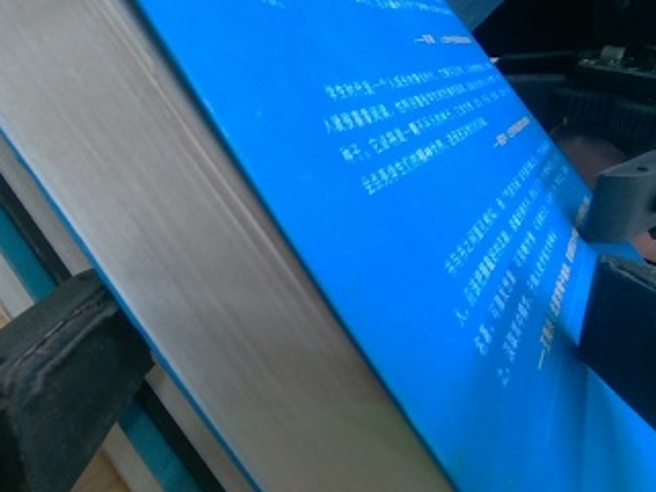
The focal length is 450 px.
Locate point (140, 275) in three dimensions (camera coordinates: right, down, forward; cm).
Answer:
(-2.6, 0.4, 6.0)

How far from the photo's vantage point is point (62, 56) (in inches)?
2.14

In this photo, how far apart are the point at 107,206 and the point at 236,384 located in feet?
0.098

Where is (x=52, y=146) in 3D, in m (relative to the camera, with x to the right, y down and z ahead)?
(-0.038, -0.014, 0.060)

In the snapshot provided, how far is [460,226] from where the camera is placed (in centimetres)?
8.1

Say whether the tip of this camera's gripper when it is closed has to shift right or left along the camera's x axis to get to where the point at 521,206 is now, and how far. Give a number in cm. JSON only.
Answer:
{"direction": "right", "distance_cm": 4.0}

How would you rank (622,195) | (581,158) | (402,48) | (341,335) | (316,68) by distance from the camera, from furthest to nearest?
(581,158)
(622,195)
(402,48)
(316,68)
(341,335)

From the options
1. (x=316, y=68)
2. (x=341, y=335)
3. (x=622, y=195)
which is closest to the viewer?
(x=341, y=335)

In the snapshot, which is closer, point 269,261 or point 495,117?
point 269,261

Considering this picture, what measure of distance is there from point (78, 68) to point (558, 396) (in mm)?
88

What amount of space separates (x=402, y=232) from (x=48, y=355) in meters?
0.051

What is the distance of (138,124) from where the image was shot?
5.3 centimetres

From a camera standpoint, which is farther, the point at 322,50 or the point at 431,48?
the point at 431,48

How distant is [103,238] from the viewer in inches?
2.42

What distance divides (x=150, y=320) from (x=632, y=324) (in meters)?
0.080

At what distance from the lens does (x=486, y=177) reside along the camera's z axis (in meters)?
0.101

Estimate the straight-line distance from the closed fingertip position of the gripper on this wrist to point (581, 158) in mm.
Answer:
160

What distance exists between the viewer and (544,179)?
148 mm

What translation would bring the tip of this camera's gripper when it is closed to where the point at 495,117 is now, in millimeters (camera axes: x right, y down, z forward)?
(45, -48, 26)

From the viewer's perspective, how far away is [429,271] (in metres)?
0.067

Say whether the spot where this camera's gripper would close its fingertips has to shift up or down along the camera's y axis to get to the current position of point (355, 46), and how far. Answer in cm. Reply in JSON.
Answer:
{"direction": "up", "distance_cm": 4.6}

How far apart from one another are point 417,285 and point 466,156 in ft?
0.155

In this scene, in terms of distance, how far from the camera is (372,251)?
5.9 centimetres

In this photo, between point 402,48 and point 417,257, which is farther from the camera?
point 402,48

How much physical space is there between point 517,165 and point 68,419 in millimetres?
126

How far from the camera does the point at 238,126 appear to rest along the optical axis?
0.052 metres

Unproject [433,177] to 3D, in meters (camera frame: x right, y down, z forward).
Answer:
(0.019, -0.013, 0.083)
